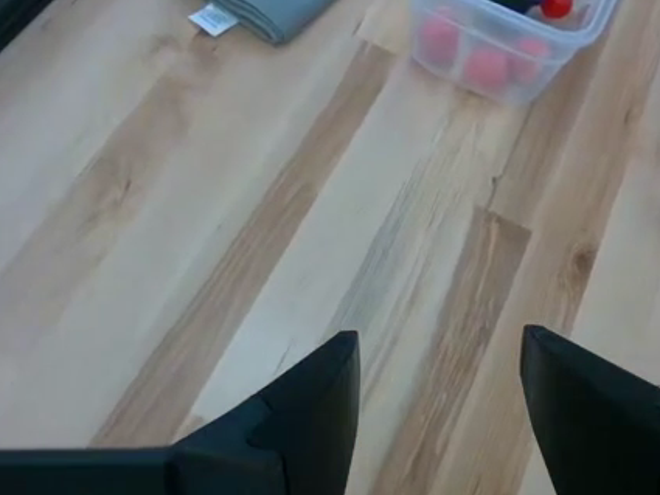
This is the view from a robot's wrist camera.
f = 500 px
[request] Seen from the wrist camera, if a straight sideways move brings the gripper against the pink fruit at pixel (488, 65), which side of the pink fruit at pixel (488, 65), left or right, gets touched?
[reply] left
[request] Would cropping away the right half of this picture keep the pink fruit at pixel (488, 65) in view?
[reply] no
